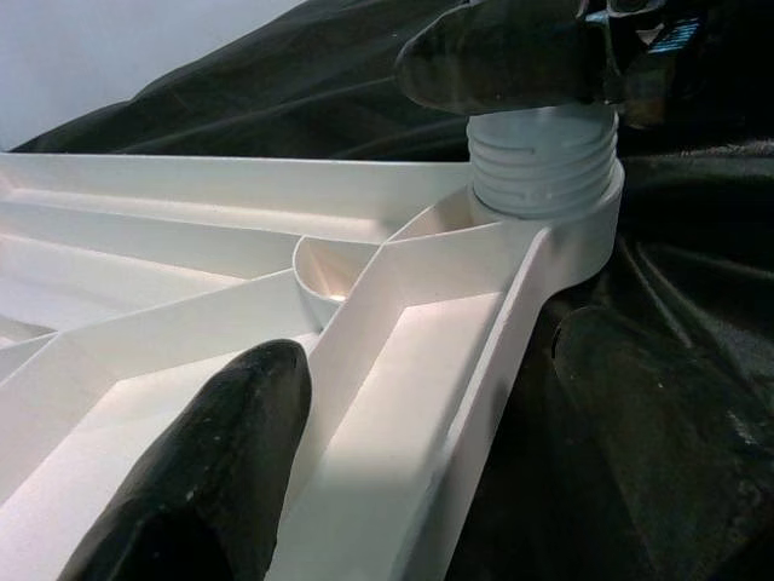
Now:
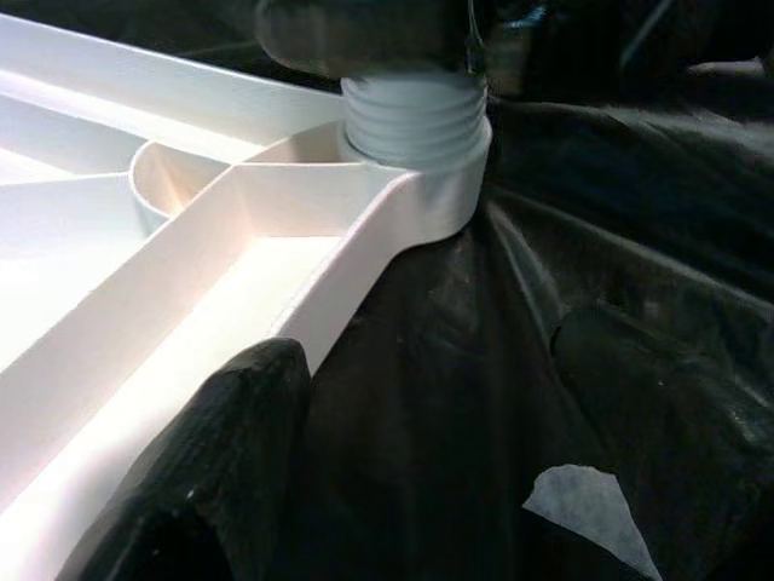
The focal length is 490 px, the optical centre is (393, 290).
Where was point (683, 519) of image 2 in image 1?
on the gripper
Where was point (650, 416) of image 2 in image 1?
on the gripper
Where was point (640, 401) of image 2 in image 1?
on the gripper
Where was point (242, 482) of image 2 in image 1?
on the gripper
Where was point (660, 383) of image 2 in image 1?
on the gripper
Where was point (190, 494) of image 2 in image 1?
on the gripper
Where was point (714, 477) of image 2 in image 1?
on the gripper
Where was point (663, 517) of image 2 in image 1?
on the gripper
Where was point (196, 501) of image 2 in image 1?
on the gripper
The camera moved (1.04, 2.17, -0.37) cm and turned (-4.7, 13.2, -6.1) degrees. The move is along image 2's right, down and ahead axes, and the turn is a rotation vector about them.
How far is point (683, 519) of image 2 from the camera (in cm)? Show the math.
Same point in image 1: it moves with the camera, so can't triangulate
Depth by eye ≈ 6.5 cm
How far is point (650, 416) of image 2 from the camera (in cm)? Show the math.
Same point in image 1: it moves with the camera, so can't triangulate
Depth by eye ≈ 7.2 cm
